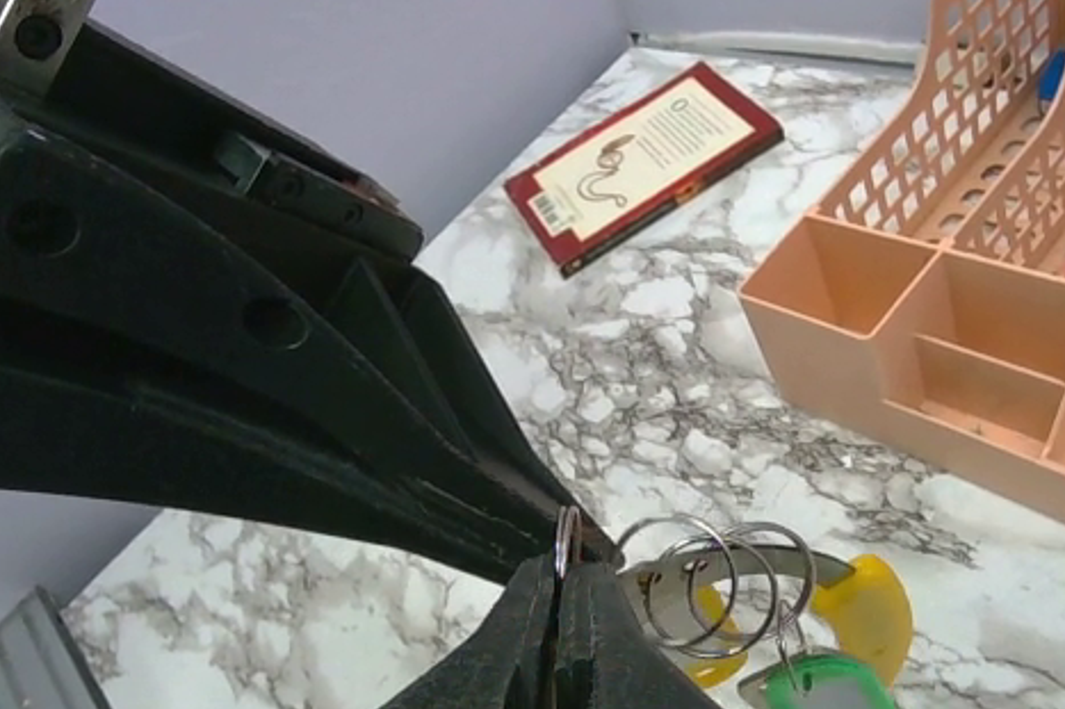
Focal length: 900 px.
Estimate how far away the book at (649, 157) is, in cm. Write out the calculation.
Actual size ≈ 19.7 cm
Endpoints: (533, 231), (747, 96)
Size in the image = √((747 - 533)² + (231 - 96)²) = 253 px
Distance = focal length × actual size / size in the image = 900 × 19.7 / 253 = 70.1 cm
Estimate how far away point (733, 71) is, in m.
0.756
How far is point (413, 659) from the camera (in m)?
0.529
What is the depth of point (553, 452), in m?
0.581
